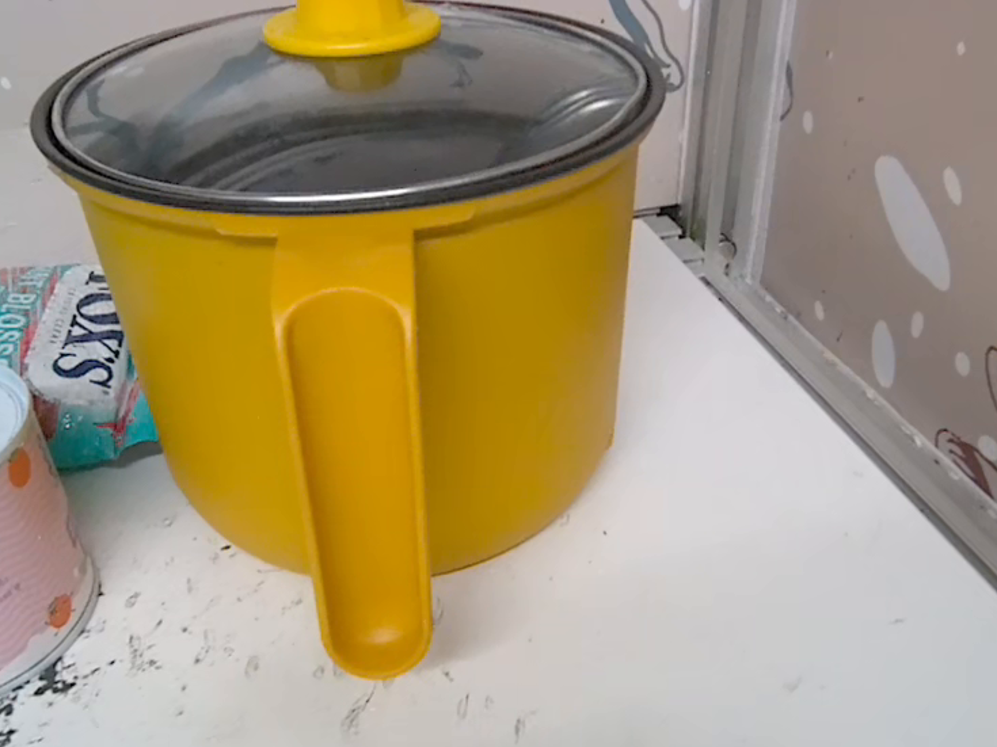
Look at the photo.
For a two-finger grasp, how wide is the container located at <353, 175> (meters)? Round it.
0.15 meters
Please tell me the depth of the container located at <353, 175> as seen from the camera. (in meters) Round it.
0.20 meters
